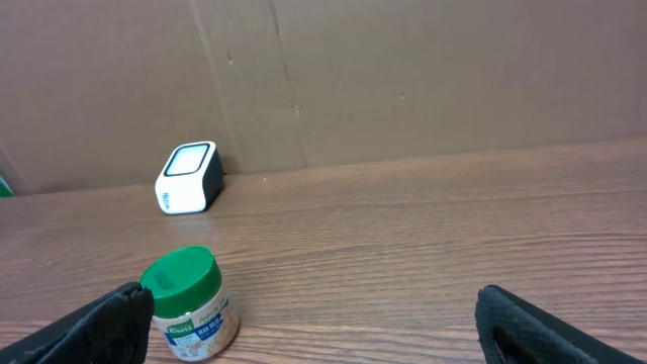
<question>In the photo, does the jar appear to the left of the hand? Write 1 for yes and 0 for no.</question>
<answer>1</answer>
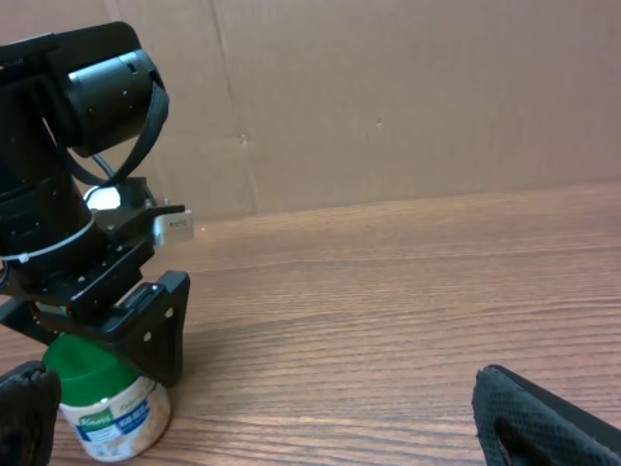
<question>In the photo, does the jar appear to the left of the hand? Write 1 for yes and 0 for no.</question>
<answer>1</answer>
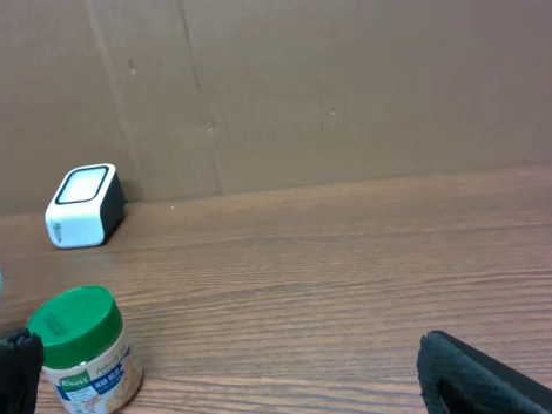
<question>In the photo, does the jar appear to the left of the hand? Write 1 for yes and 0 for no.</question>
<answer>1</answer>
